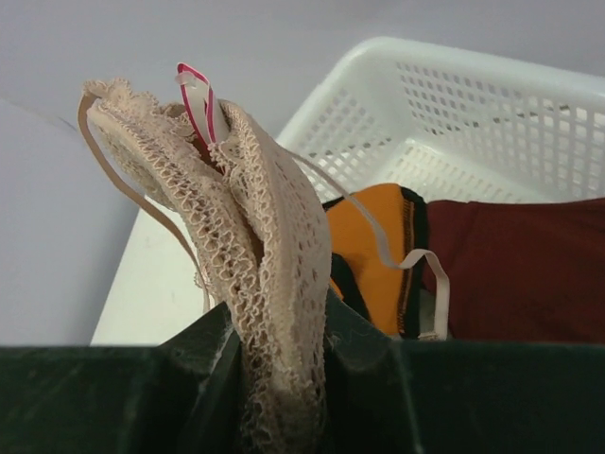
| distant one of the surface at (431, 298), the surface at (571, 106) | the surface at (431, 298) |
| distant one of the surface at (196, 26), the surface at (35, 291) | the surface at (35, 291) |
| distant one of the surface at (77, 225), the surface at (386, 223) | the surface at (77, 225) |
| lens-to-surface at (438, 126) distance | 37 cm |
